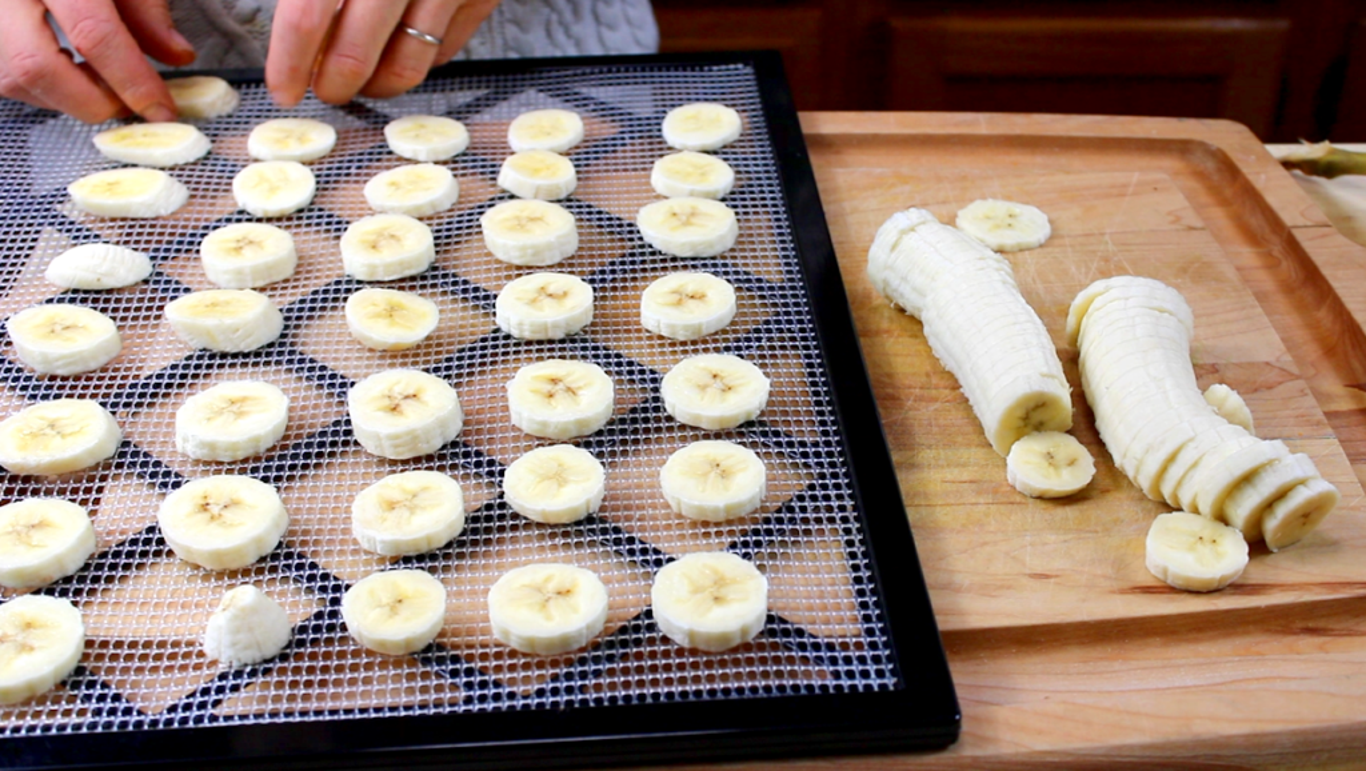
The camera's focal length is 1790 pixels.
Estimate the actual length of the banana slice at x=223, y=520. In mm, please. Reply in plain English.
It's about 33 mm long.
